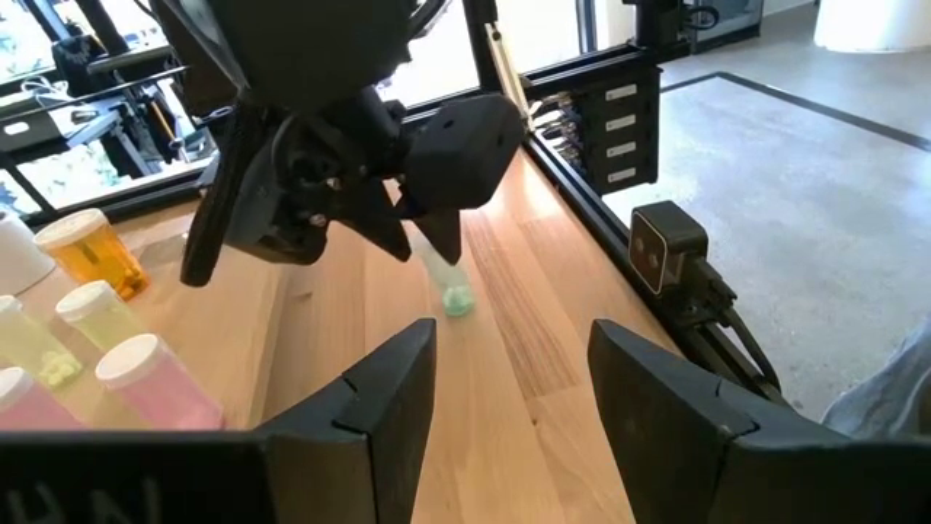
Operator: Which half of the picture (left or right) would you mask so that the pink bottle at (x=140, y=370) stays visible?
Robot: Right
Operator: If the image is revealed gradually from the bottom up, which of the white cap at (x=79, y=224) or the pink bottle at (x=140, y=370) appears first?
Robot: The pink bottle
